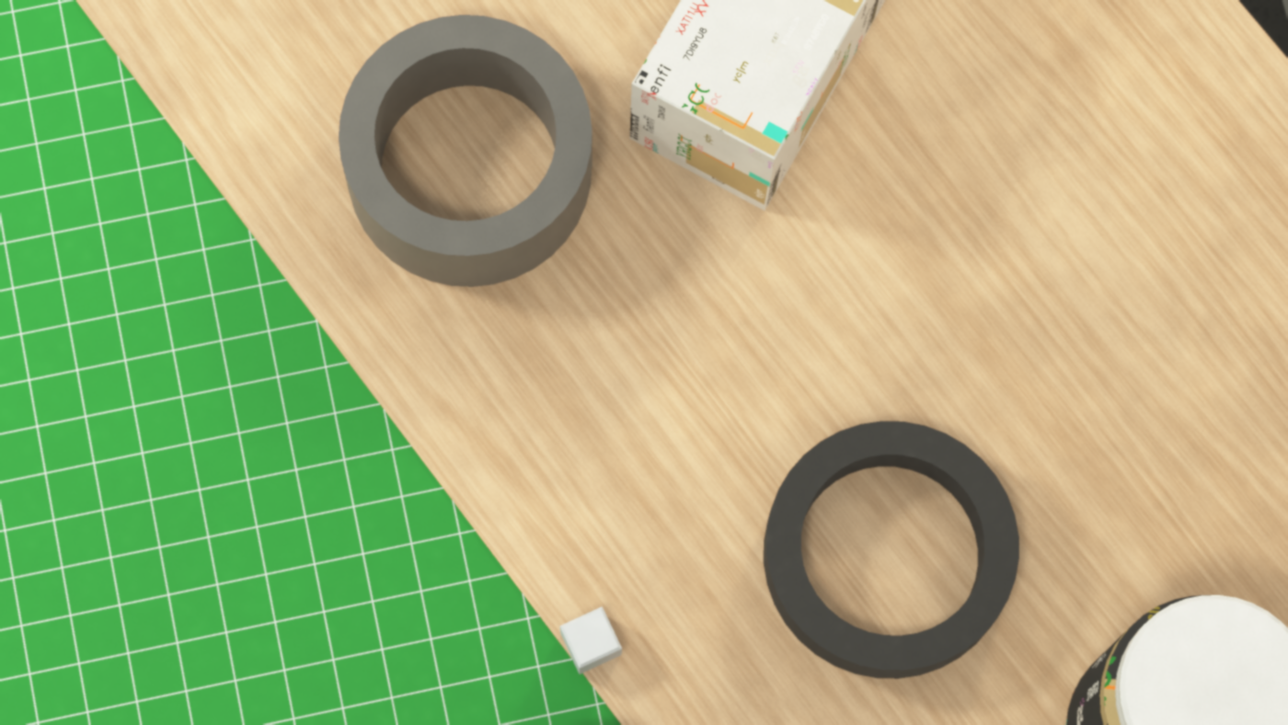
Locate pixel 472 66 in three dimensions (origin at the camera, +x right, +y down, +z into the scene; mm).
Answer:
(-73, -126, 1341)

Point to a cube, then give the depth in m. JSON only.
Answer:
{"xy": [591, 640], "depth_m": 1.287}

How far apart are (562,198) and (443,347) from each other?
0.285ft

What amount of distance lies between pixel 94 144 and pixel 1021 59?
0.405 m

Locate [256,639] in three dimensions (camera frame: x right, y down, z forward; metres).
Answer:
(-0.161, 0.115, 1.305)

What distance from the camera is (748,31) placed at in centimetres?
129.6

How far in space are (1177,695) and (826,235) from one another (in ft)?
0.910

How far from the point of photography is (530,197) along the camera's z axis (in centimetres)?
130.3

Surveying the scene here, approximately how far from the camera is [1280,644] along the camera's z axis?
3.886 feet

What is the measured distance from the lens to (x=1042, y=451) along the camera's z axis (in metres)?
1.329

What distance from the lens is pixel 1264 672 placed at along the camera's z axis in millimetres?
1182

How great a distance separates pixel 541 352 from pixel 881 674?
0.652ft

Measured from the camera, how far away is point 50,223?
4.421 ft

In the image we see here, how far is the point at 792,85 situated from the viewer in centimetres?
129.0

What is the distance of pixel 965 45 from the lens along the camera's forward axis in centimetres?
137.4
